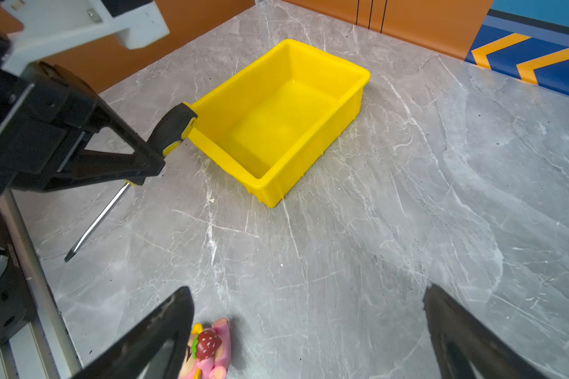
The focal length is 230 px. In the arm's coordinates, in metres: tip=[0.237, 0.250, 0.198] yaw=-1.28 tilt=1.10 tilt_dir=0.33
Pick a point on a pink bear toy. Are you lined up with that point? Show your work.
Pink bear toy: at (208, 346)
Where the gripper would land if lowered straight down: (321, 327)
Gap right in the picture ≈ -0.099 m
Gap up in the picture ≈ -0.015 m
Picture right, in the arm's axes = (cos(yaw), sin(yaw)) = (cos(-1.28), sin(-1.28)) = (0.287, -0.958)
Picture up, in the arm's axes = (-sin(yaw), cos(yaw)) = (0.958, 0.287)
Move = gap right · picture right + gap up · picture up = -0.099 · (0.287, -0.958) + (-0.015) · (0.958, 0.287) = (-0.043, 0.091) m
New position = tip + move = (0.237, 0.250) + (-0.043, 0.091) = (0.194, 0.341) m
Length of the move = √((-0.043)² + 0.091²) = 0.101 m
Lined up (within 0.02 m)? 0.101 ≥ 0.02, so no
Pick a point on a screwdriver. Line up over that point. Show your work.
Screwdriver: at (176, 124)
Where the gripper would land if lowered straight down: (321, 327)
Gap right in the picture ≈ -0.130 m
Gap up in the picture ≈ 0.148 m
Picture right, in the arm's axes = (cos(yaw), sin(yaw)) = (cos(-1.28), sin(-1.28)) = (0.287, -0.958)
Picture up, in the arm's axes = (-sin(yaw), cos(yaw)) = (0.958, 0.287)
Move = gap right · picture right + gap up · picture up = -0.130 · (0.287, -0.958) + 0.148 · (0.958, 0.287) = (0.104, 0.167) m
New position = tip + move = (0.237, 0.250) + (0.104, 0.167) = (0.341, 0.417) m
Length of the move = √(0.104² + 0.167²) = 0.197 m
Lined up already (within 0.02 m)? 0.197 ≥ 0.02, so no
